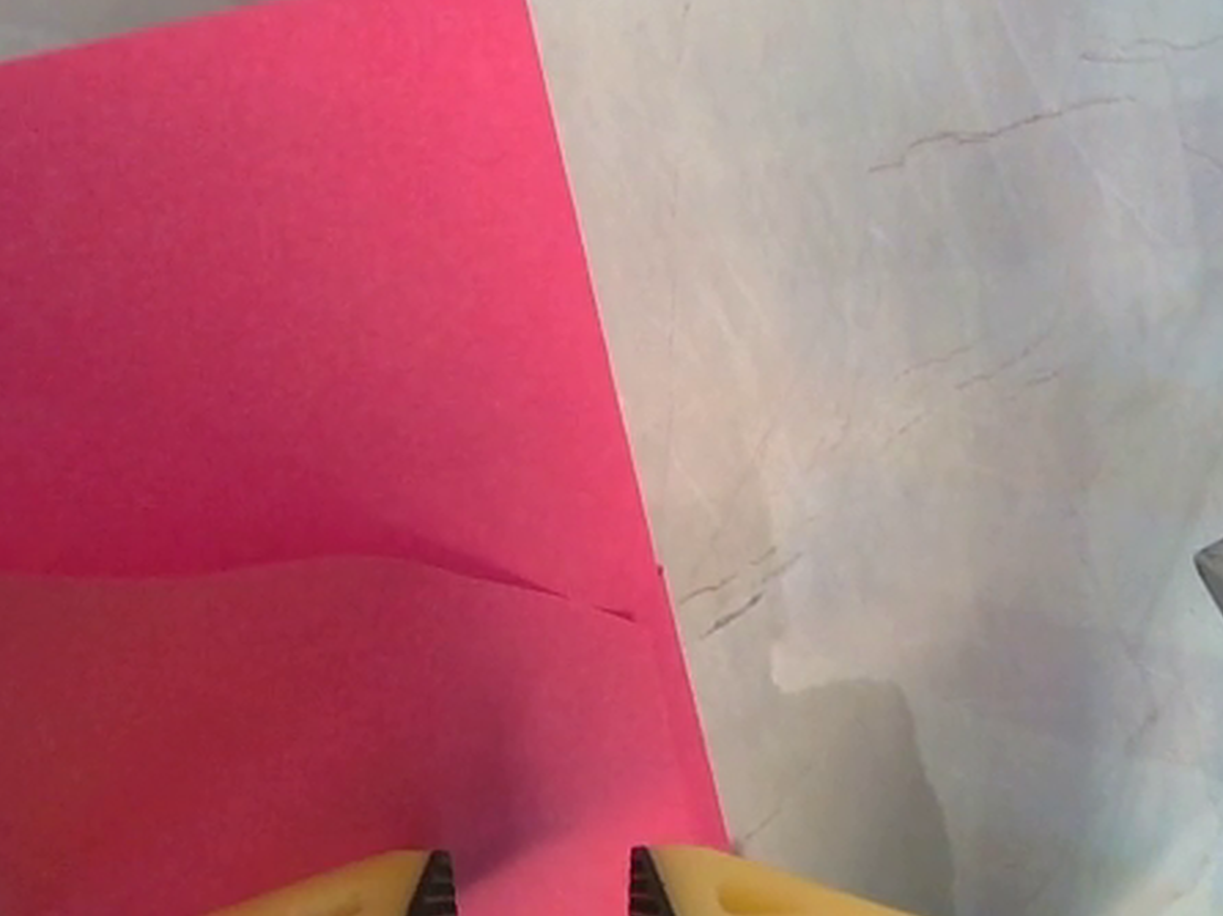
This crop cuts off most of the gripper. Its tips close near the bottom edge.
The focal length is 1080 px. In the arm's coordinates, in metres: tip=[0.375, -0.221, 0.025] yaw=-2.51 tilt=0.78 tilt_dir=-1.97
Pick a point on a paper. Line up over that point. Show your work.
Paper: pixel (209, 297)
Where the gripper would land: (495, 877)
Offset right in the image ≈ -0.026 m
Offset up in the image ≈ 0.051 m
Image right, in the arm's axes = (cos(yaw), sin(yaw)) = (cos(-2.51), sin(-2.51)) = (-0.807, -0.590)
Image up, in the arm's axes = (-sin(yaw), cos(yaw)) = (0.590, -0.807)
Move = offset right · image right + offset up · image up = -0.026 · (-0.807, -0.590) + 0.051 · (0.590, -0.807) = (0.051, -0.026) m
New position = tip + move = (0.375, -0.221) + (0.051, -0.026) = (0.426, -0.247) m
Distance to move = √(0.051² + (-0.026)²) = 0.057 m
Lined up before the move (within 0.02 m)? 0.057 ≥ 0.02, so no
